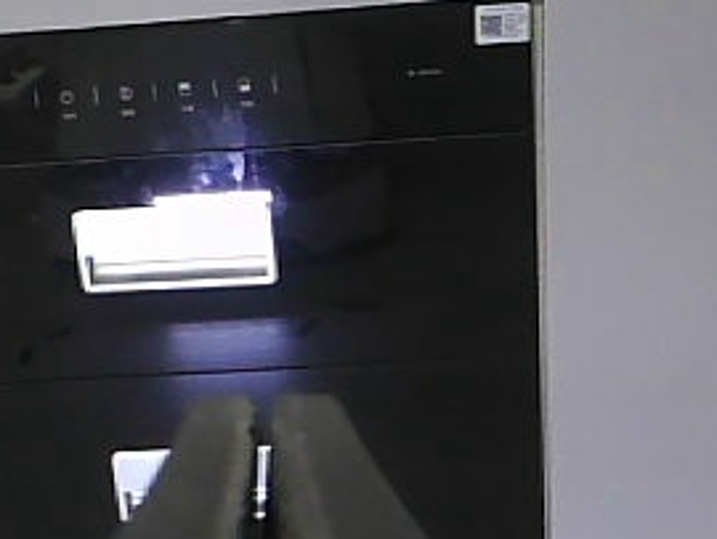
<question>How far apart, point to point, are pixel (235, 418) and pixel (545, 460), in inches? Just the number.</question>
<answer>42.4</answer>
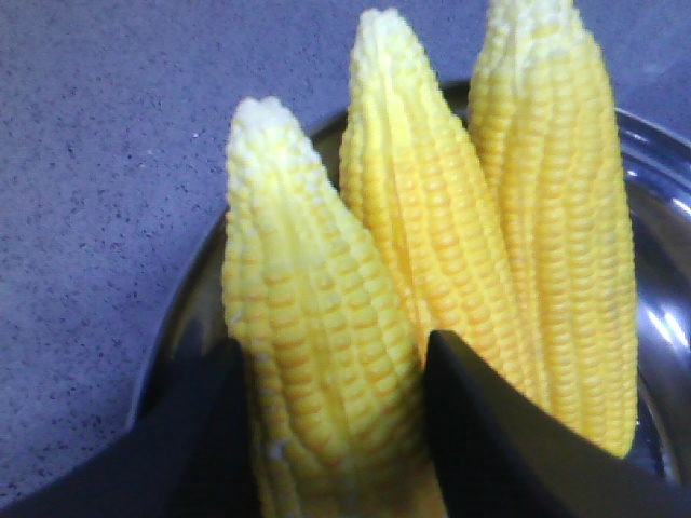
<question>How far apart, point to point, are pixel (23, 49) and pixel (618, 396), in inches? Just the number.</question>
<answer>13.1</answer>
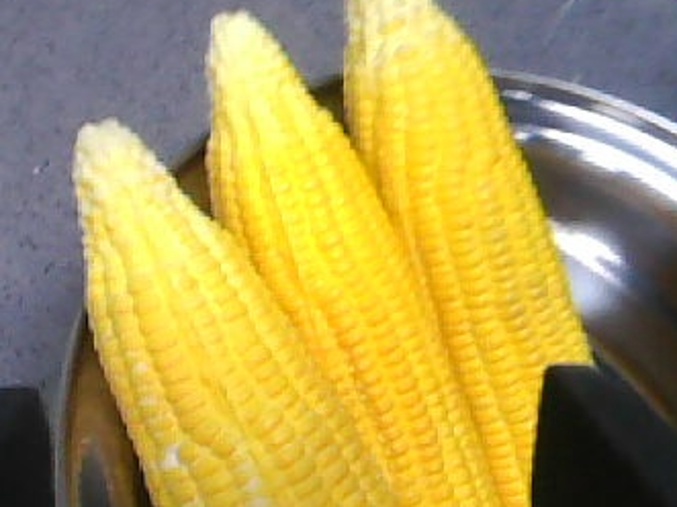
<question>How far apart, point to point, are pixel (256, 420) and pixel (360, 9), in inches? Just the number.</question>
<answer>4.7</answer>
